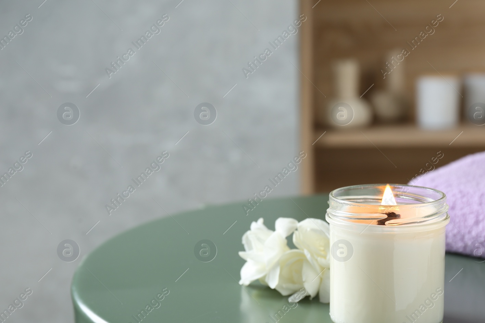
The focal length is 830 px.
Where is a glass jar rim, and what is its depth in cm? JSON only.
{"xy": [380, 212], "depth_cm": 56.1}
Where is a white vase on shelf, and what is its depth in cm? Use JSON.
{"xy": [392, 92], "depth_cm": 160.2}
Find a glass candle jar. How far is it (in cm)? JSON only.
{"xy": [387, 260], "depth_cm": 55.4}
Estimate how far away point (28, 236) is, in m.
1.477
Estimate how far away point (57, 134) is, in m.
1.442
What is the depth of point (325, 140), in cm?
148.3
